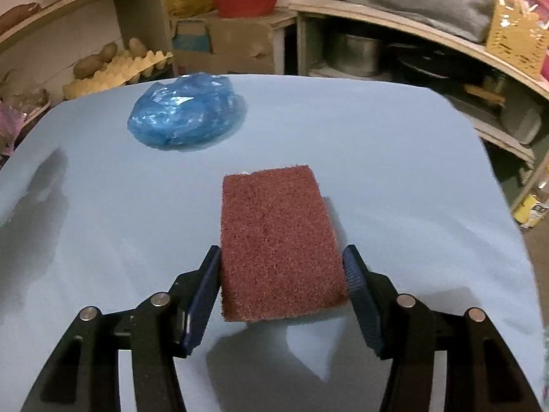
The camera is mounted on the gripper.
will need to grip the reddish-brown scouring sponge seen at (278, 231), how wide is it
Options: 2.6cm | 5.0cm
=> 5.0cm
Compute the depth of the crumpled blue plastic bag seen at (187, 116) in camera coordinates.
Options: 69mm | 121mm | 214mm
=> 214mm
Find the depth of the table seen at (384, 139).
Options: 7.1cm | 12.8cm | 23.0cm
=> 23.0cm
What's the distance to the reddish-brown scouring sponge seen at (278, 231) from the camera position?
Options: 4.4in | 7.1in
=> 4.4in
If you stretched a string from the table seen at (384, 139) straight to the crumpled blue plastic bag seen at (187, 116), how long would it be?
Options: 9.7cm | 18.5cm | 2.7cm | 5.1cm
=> 18.5cm
